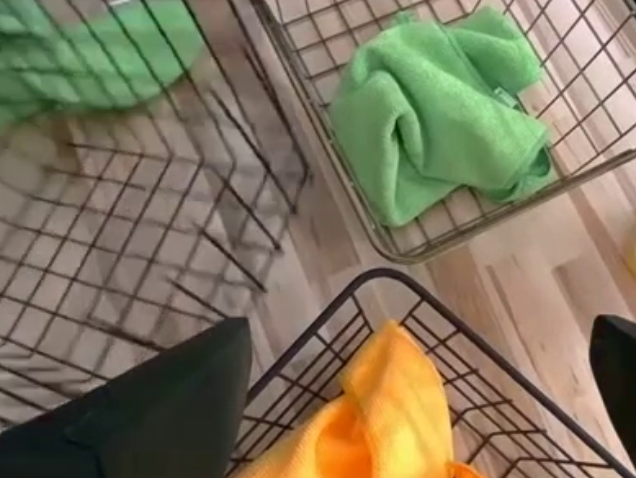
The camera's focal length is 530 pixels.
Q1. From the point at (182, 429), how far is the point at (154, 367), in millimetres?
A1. The point at (154, 367) lies at a distance from the point at (182, 429) of about 10 millimetres.

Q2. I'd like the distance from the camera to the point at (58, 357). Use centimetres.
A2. The point at (58, 357) has a depth from the camera of 41.4 centimetres.

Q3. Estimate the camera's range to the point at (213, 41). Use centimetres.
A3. The point at (213, 41) has a depth from the camera of 47.3 centimetres.

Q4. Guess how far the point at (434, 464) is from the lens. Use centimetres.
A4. The camera sees the point at (434, 464) at a depth of 30.3 centimetres.

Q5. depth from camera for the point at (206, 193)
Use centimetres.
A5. Looking through the camera, the point at (206, 193) is about 43.8 centimetres away.

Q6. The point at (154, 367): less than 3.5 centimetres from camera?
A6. no

